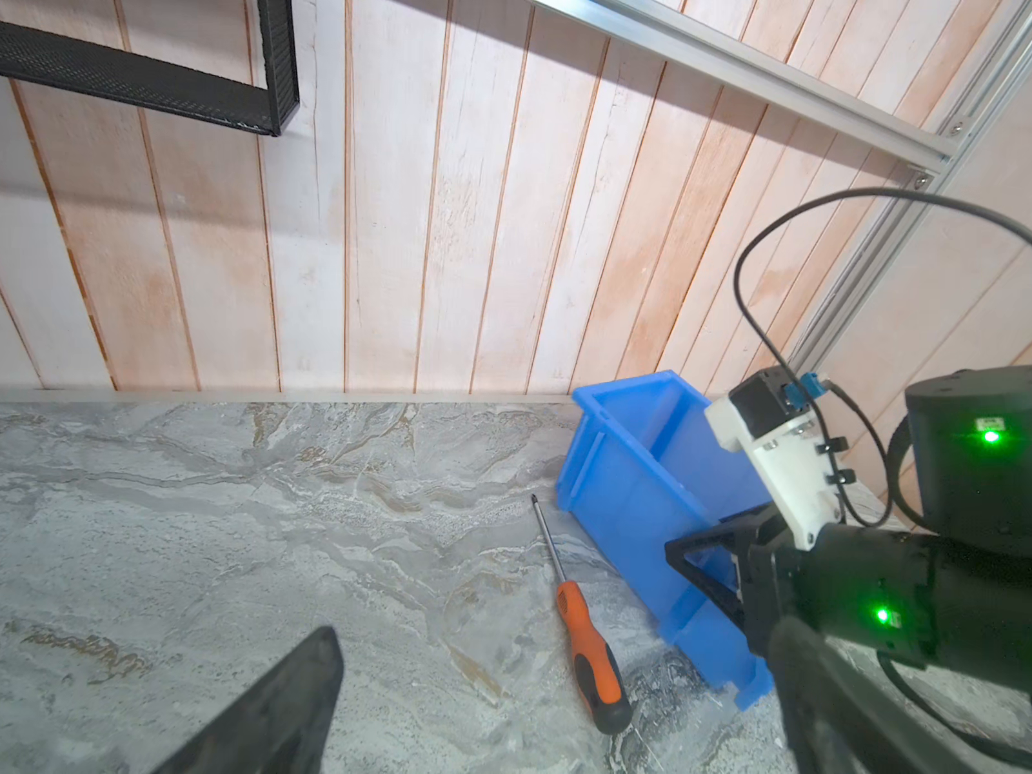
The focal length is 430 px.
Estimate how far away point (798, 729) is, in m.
0.085
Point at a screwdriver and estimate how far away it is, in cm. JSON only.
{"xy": [596, 670], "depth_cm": 29.6}
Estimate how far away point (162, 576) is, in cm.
29.6
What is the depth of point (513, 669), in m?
0.312
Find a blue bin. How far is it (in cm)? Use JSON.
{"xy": [652, 482], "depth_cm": 32.9}
